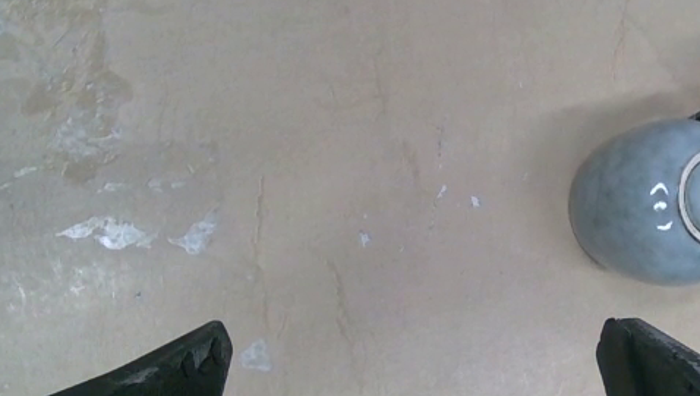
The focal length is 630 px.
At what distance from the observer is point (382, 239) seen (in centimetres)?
36.0

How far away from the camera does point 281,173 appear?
35.3 centimetres

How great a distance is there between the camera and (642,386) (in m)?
0.123

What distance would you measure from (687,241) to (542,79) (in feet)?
0.461

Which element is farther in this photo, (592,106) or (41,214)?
(592,106)

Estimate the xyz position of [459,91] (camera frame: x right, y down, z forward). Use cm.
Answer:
(6.7, -6.4, 37.8)

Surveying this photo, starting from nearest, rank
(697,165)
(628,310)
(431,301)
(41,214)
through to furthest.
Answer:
(697,165), (41,214), (431,301), (628,310)

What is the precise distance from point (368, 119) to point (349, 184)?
39 mm

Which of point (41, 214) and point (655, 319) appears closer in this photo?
point (41, 214)

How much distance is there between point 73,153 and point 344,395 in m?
0.184

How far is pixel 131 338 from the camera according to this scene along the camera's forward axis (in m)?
0.331

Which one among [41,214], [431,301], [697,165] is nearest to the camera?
[697,165]

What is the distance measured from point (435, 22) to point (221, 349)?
0.279 metres

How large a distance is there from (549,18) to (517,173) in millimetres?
105

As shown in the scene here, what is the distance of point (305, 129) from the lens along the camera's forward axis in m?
0.358

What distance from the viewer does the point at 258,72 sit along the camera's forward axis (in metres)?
0.356

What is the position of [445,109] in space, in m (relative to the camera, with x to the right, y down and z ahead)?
(0.058, -0.053, 0.375)

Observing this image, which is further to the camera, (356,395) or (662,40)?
(662,40)

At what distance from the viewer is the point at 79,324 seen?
0.327 m

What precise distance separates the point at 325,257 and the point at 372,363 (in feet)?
0.212

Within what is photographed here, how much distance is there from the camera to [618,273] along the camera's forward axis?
1.274 feet

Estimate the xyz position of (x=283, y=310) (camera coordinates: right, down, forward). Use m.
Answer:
(-0.034, 0.060, 0.346)

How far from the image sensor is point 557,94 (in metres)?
0.391
